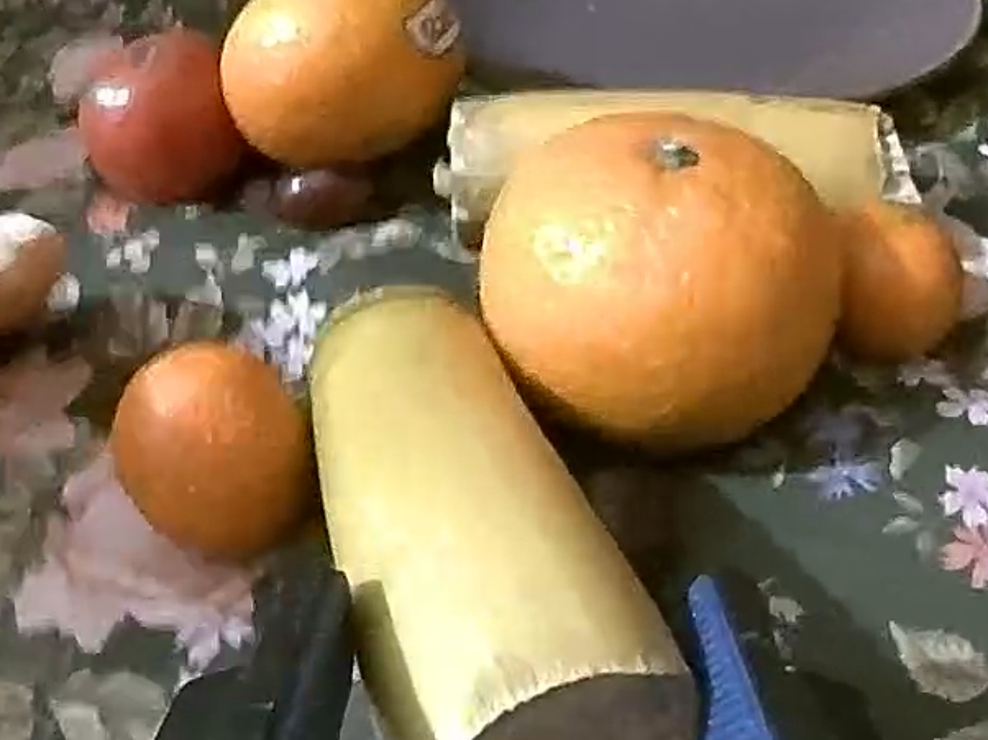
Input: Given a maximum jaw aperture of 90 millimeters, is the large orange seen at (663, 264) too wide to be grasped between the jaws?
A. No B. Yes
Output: A
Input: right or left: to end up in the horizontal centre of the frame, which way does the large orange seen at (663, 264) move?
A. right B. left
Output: B
